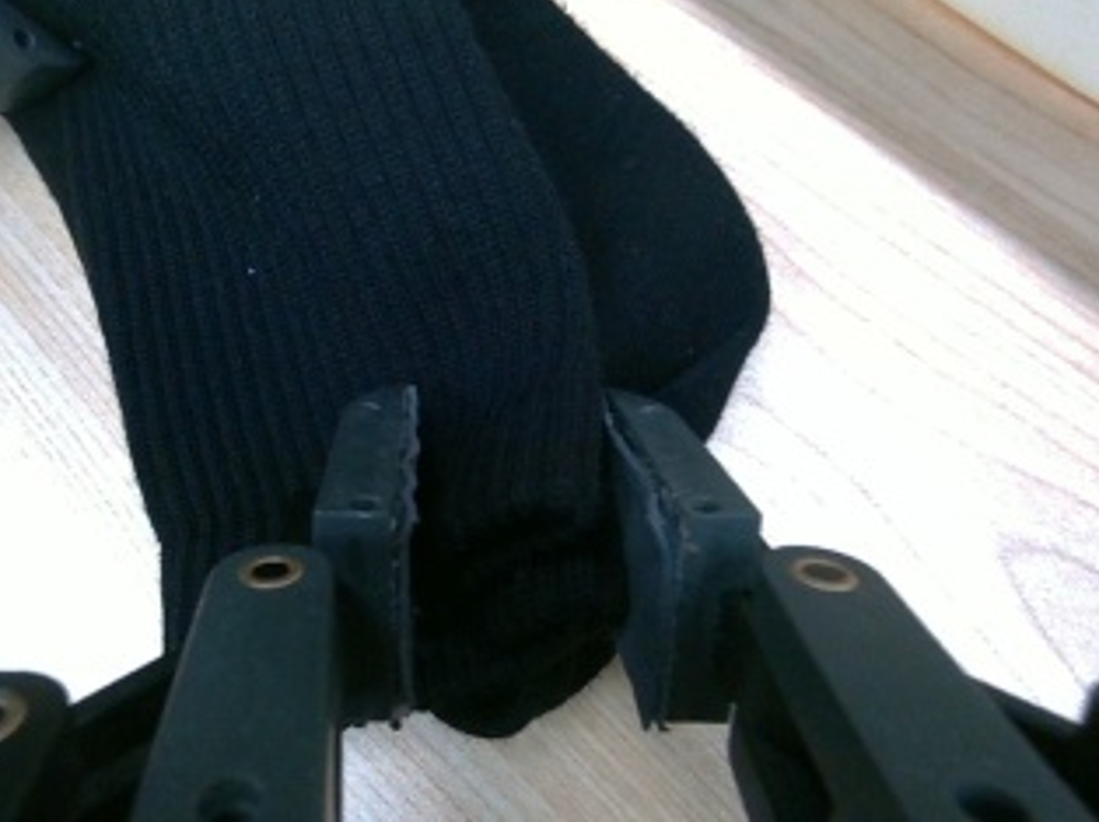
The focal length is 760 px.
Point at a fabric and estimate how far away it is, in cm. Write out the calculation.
Position in the image: (383, 201)
Endpoints: (113, 358), (740, 358)
Span in the image = 740 - 113 = 627 px
Actual span ~ 8.8 cm
Depth = focal length * actual span / span in the image = 760 * 8.8 / 627 = 10.7 cm
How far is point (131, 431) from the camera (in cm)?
10.7
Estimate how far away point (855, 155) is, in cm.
12.0
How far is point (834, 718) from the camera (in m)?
0.053
